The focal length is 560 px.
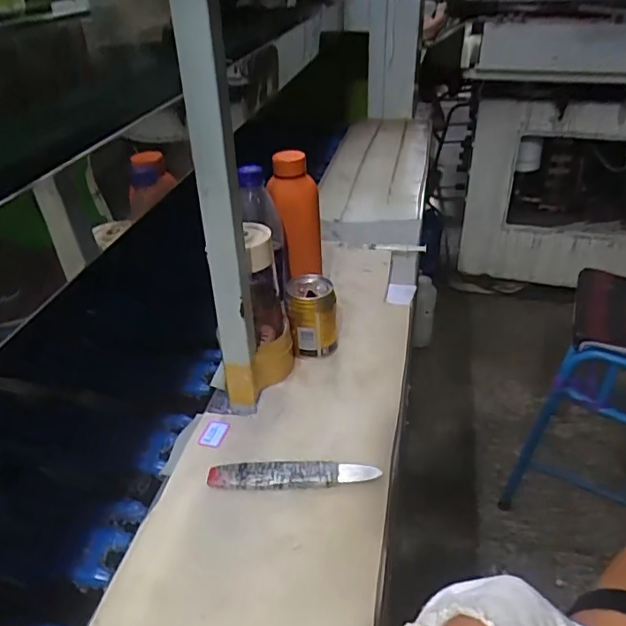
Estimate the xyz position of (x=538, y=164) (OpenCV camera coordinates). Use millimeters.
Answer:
(780, -513, 1933)

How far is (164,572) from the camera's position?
18.63 inches

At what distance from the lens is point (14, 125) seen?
0.608 m

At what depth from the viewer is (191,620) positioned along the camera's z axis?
442mm

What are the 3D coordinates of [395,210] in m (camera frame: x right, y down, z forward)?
(0.160, -0.197, 1.077)

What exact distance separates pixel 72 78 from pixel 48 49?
0.031m

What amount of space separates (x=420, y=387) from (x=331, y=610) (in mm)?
1314

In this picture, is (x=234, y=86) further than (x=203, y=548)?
Yes

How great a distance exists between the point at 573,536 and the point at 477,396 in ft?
1.596

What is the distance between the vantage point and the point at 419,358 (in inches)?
71.14

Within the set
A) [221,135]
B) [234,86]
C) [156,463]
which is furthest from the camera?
[234,86]

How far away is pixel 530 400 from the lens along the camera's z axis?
5.391 ft

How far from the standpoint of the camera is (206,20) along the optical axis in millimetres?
418

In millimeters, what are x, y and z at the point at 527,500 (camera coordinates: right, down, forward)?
(522, 455, 1359)

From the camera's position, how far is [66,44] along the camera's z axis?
51.5 cm

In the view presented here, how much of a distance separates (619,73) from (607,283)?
2.153ft

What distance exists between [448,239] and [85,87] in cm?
192.0

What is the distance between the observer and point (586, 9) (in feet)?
4.701

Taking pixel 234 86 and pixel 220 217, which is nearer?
pixel 220 217

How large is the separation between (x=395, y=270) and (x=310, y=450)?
469 mm

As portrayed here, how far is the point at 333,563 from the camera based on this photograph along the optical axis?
478mm

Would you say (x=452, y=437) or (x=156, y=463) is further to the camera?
(x=452, y=437)

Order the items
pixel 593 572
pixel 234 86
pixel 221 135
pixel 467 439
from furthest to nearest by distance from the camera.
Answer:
pixel 467 439 > pixel 234 86 > pixel 593 572 > pixel 221 135
